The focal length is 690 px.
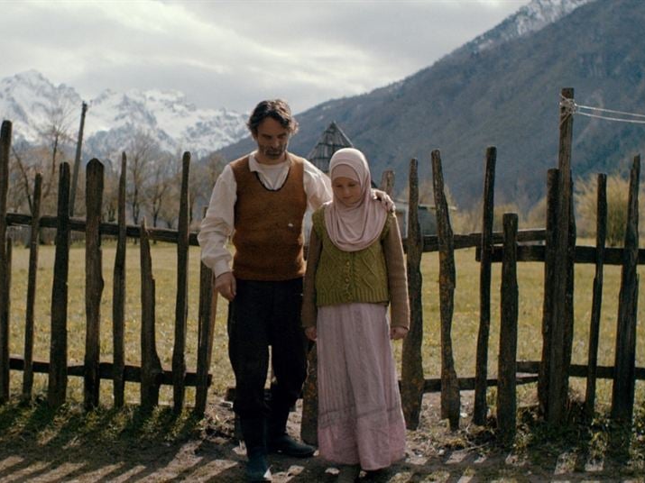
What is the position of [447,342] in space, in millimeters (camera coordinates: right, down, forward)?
(895, 728, 5036)

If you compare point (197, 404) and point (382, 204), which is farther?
point (197, 404)

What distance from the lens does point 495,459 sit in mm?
4689

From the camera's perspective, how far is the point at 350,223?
4.06 meters

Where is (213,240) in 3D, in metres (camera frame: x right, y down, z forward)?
(-0.67, -0.01, 4.21)

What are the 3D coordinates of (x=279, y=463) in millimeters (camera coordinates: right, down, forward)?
(-291, 1478, 4609)

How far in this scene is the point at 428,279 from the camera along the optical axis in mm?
19565

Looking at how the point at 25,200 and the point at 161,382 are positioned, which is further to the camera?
the point at 25,200

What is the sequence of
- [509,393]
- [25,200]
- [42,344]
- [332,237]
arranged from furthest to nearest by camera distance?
[25,200] → [42,344] → [509,393] → [332,237]

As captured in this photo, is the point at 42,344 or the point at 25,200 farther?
the point at 25,200

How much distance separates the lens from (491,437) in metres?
4.97

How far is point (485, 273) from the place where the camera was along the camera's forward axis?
4.95 meters

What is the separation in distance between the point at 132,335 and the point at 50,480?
5.27 m

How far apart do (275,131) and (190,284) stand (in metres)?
13.0

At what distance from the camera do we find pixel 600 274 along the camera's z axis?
4.81m

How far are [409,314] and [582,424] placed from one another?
5.74ft

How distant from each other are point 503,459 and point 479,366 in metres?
0.66

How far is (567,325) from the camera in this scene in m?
5.01

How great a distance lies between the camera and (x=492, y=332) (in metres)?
11.0

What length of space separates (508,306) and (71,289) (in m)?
11.4

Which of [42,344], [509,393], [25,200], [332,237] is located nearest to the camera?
[332,237]

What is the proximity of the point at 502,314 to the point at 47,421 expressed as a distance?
3432 millimetres

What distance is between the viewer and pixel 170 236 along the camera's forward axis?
535cm
